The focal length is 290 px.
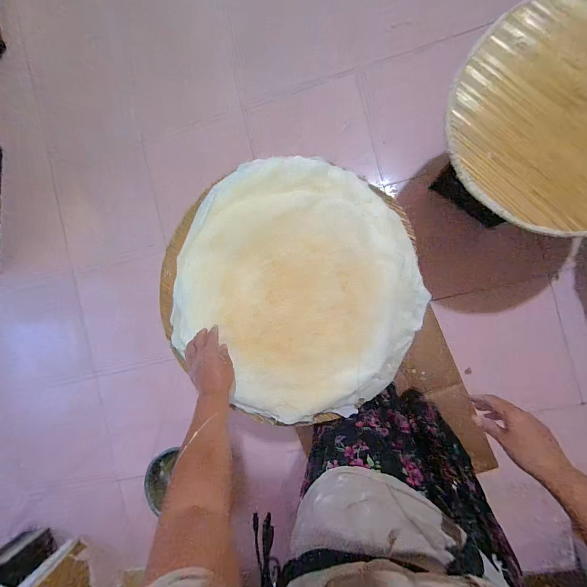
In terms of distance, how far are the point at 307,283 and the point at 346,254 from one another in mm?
109

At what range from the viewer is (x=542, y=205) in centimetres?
68.4

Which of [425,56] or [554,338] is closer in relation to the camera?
[425,56]

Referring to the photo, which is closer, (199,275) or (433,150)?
(199,275)

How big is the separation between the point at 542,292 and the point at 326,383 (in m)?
1.021

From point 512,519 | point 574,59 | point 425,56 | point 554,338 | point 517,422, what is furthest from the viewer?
point 554,338

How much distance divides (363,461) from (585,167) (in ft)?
2.636

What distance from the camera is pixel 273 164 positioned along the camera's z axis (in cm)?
66.6

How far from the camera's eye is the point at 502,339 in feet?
4.154

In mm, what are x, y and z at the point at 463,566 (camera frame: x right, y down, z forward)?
(211, 340, 367)

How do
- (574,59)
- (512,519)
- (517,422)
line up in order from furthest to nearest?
1. (512,519)
2. (574,59)
3. (517,422)

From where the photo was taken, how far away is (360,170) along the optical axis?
1.277 meters

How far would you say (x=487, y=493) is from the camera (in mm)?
969

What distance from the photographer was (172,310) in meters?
0.782

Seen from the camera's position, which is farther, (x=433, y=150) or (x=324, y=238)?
(x=433, y=150)

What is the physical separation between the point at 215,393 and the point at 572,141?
91.8 centimetres

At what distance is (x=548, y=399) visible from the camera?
1192 millimetres

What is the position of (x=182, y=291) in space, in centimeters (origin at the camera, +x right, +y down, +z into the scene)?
(-27.1, -0.4, 72.1)

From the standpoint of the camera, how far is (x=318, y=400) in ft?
2.184

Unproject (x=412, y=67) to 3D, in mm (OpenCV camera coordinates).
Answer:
(425, -809, 1055)

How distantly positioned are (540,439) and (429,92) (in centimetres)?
113.8

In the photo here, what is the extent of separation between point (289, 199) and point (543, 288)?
1.090m

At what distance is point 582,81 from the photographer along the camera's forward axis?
0.645 metres
